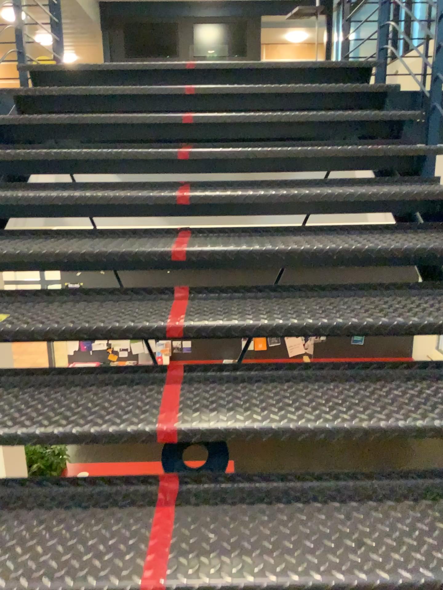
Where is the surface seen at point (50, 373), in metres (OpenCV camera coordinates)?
(-0.51, 0.25, 1.46)

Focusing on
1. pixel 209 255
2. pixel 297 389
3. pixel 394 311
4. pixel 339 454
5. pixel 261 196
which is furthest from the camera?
pixel 261 196

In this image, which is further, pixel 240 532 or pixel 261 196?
pixel 261 196

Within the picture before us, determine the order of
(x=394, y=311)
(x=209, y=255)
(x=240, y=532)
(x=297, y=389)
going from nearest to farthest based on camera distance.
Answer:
(x=240, y=532) < (x=297, y=389) < (x=394, y=311) < (x=209, y=255)

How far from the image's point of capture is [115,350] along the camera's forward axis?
4.68 ft

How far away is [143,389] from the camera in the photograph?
1393mm

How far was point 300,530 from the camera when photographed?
3.50ft

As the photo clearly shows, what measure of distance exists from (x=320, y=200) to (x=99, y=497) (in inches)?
57.6

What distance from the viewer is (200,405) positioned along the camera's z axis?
129cm

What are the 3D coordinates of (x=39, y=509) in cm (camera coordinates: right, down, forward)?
(-43, 52, 115)

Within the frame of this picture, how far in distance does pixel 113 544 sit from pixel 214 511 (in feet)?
0.77

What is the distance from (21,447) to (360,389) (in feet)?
2.95

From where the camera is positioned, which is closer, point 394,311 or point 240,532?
point 240,532

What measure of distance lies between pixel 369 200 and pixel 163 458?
1.40 metres

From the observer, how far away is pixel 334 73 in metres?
2.79

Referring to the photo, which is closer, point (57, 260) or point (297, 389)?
point (297, 389)

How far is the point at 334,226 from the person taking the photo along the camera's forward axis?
77.4 inches

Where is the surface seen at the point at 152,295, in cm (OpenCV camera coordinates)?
(-24, 2, 170)

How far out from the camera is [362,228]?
6.34 feet

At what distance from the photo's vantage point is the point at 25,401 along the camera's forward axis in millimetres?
1323

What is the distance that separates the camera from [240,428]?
1192 mm

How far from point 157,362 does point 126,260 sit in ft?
1.50

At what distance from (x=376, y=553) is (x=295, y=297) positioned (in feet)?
2.72
